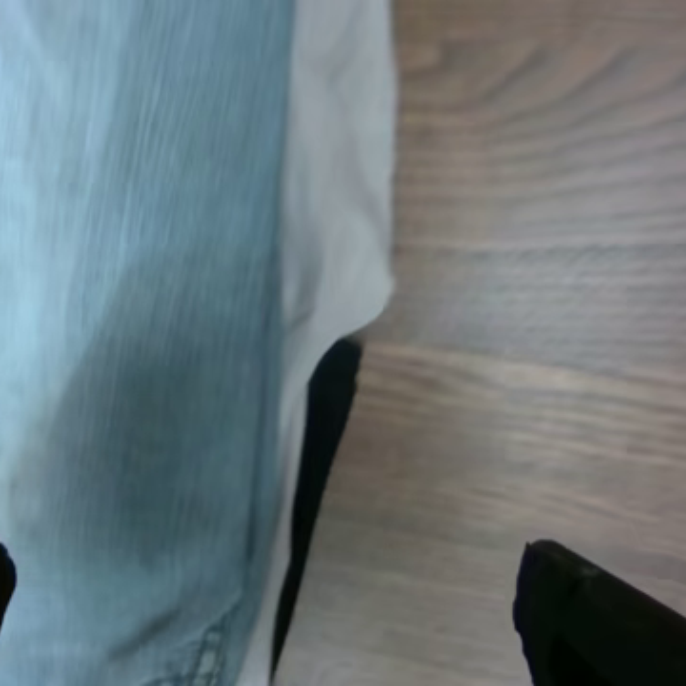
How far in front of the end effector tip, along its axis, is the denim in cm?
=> 13.1cm.
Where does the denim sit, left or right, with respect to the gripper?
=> Left.
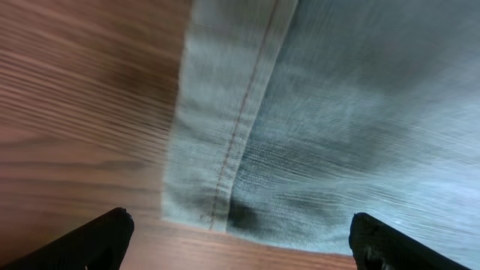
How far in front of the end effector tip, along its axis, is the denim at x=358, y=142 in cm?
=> 3.1cm.
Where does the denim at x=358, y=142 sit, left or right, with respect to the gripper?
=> Right.
